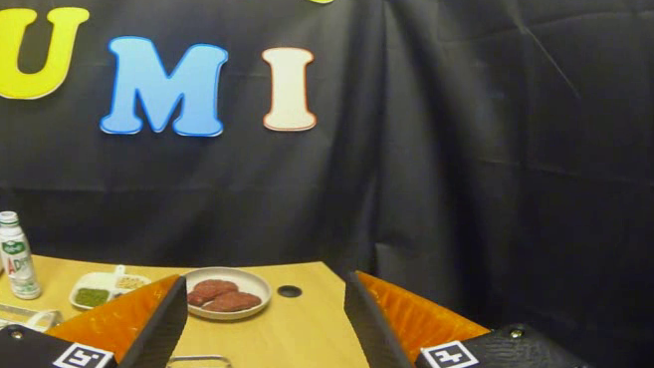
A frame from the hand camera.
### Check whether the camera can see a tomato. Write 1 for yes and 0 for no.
0

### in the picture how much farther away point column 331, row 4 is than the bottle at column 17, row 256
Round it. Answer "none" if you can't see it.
68 cm

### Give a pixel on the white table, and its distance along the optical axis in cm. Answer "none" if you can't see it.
none

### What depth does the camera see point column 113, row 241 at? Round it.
75 cm

